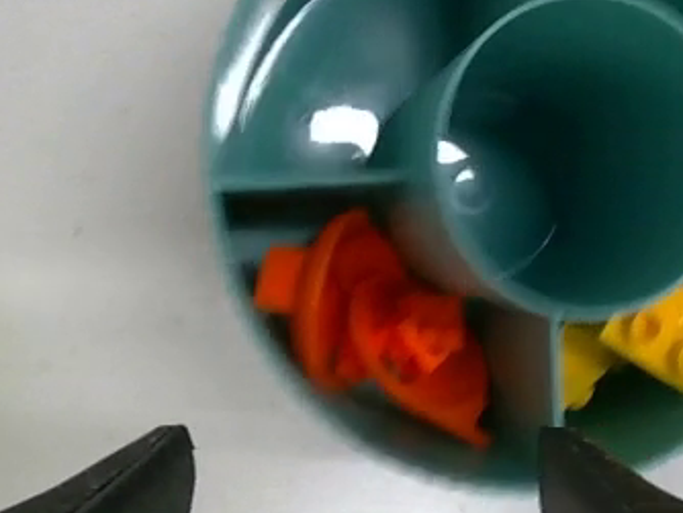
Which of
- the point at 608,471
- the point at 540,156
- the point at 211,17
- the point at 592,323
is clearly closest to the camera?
the point at 608,471

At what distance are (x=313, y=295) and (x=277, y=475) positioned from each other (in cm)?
9.7

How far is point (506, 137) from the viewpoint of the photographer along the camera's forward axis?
9.62 inches

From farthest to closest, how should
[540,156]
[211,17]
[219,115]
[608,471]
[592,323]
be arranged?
[211,17]
[540,156]
[592,323]
[219,115]
[608,471]

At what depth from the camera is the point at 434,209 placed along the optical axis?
15.8 centimetres

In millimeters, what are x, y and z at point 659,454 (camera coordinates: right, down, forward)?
(76, 47, 182)

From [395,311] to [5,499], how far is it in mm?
145

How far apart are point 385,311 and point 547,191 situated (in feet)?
0.221

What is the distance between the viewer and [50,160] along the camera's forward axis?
0.849 ft

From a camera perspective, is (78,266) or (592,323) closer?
(592,323)

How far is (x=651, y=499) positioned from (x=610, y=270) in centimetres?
9.4

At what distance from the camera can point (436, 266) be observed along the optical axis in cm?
19.0

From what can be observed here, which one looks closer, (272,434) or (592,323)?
(592,323)

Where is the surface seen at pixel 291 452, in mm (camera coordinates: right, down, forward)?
(-17, 66, 266)

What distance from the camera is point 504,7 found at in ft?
0.659

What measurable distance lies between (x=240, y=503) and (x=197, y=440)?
0.026 meters

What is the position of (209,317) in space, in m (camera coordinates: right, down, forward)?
(-0.043, 0.020, 0.264)

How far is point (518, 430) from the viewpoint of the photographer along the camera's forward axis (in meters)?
0.200

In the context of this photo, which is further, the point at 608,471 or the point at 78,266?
the point at 78,266

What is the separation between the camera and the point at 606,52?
6.74 inches

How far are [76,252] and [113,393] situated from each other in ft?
0.152

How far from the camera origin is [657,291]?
156 millimetres

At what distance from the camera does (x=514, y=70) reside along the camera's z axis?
199 millimetres
